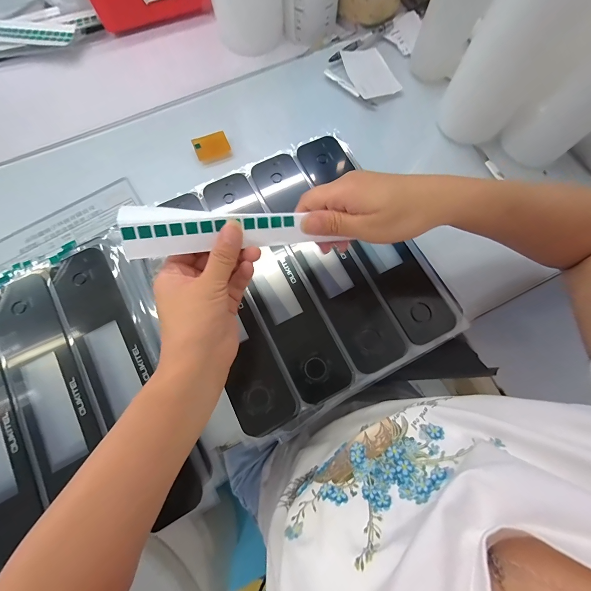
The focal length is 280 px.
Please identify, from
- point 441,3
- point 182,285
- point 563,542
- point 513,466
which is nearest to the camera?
point 563,542

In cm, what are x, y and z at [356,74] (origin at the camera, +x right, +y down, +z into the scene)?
(9.9, -35.7, 45.7)

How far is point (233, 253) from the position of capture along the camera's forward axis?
0.779 feet

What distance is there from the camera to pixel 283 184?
39.0 cm

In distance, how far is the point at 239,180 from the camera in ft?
1.288

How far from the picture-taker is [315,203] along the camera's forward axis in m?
0.252

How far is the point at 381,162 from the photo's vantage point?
23.20 inches

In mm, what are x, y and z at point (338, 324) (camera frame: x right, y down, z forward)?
(51, 34, 339)

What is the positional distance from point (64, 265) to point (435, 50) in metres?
0.610

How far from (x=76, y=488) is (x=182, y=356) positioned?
0.108m

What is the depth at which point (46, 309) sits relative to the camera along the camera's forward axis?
326 millimetres

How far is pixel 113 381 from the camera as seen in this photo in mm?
309

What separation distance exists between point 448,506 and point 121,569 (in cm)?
22.8

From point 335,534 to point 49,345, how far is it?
0.345 meters

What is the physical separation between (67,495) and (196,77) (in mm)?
639

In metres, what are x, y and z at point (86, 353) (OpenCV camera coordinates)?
(-0.234, 0.065, 0.317)

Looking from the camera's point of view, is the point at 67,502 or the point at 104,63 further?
the point at 104,63

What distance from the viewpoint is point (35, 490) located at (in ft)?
0.916

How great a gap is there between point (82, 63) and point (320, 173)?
1.508ft

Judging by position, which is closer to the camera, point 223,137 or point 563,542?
point 563,542

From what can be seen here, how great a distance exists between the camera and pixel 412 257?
14.21 inches

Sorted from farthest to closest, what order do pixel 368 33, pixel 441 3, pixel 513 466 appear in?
pixel 368 33 → pixel 441 3 → pixel 513 466

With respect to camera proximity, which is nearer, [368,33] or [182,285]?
[182,285]
